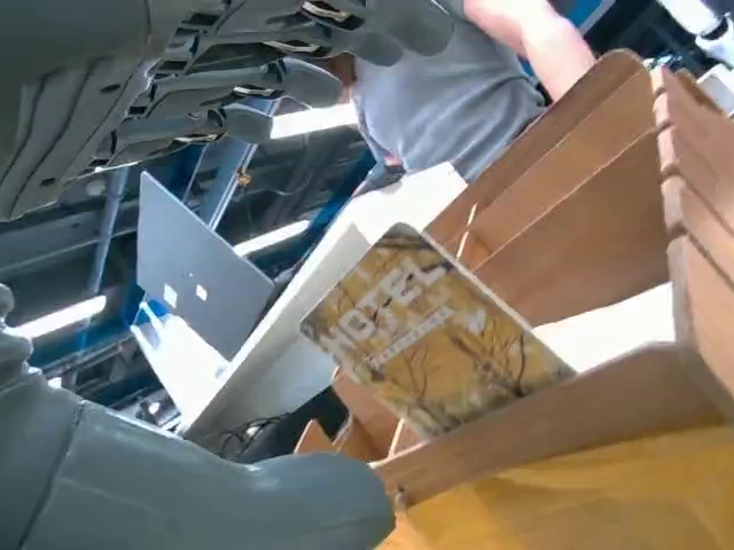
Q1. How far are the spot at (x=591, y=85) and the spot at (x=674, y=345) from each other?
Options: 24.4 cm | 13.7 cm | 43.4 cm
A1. 13.7 cm

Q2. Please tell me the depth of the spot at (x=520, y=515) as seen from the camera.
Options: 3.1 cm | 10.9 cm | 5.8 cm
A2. 10.9 cm

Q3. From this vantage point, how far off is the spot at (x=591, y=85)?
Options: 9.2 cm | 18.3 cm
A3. 18.3 cm

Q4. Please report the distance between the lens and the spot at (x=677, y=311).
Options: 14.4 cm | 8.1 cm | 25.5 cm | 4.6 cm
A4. 8.1 cm

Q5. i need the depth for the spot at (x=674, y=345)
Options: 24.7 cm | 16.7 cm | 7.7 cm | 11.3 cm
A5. 7.7 cm

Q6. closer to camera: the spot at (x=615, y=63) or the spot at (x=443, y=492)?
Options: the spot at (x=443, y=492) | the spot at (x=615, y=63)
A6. the spot at (x=443, y=492)

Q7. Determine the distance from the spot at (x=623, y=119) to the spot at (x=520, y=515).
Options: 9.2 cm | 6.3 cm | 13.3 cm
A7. 13.3 cm

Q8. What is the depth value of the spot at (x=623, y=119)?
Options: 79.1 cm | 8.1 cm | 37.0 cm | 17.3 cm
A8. 17.3 cm

